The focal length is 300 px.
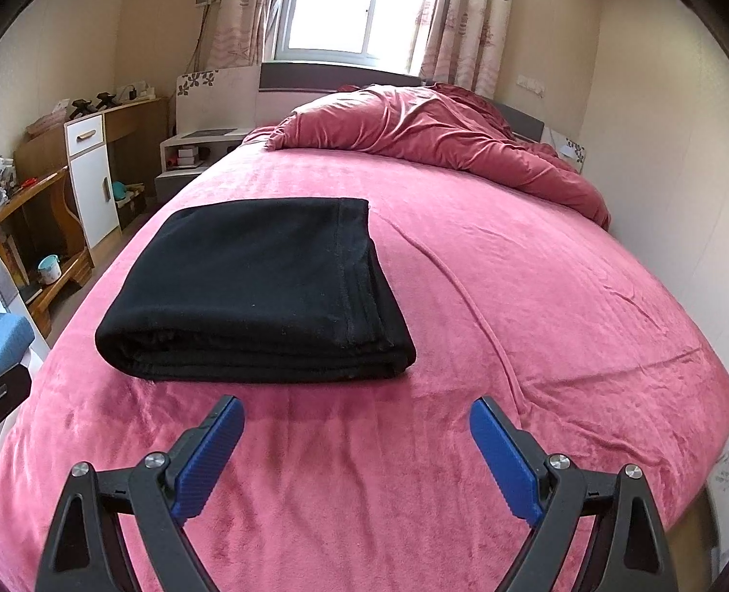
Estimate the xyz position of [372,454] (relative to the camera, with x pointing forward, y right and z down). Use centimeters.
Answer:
(21.6, 0.8, 12.5)

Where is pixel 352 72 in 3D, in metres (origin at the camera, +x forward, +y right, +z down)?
(1.358, -0.054, -1.264)

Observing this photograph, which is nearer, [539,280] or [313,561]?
[313,561]

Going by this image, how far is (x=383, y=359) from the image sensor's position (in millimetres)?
255

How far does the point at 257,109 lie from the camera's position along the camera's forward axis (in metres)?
1.42

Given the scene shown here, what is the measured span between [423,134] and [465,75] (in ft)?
3.27

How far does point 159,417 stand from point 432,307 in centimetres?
31.2

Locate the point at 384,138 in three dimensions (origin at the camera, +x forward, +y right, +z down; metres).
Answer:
(0.954, 0.074, -0.552)

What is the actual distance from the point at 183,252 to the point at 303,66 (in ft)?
5.35

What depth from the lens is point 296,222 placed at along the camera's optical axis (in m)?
0.32

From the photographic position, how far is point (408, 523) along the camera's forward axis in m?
0.17

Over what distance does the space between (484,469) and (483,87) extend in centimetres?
204.0

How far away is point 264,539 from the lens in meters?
0.15

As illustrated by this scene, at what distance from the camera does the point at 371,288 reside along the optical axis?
27.4cm

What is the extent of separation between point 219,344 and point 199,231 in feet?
0.49

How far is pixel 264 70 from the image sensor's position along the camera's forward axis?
4.208 ft

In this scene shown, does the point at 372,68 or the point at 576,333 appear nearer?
the point at 576,333

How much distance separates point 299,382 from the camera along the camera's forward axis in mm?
256

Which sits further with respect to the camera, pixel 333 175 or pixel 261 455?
pixel 333 175

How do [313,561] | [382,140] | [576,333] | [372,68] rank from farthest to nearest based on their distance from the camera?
1. [372,68]
2. [382,140]
3. [576,333]
4. [313,561]

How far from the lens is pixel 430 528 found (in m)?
0.17

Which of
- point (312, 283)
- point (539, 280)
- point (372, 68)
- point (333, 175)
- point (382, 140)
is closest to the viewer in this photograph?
point (312, 283)

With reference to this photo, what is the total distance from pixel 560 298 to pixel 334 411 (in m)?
0.42
